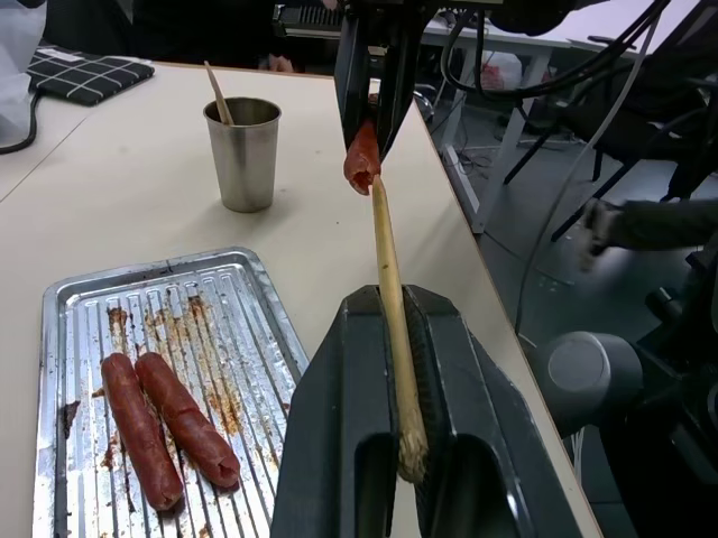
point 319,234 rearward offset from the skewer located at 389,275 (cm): 29.1
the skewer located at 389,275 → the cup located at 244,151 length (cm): 30.0
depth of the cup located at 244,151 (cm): 36.4
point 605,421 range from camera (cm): 43.2
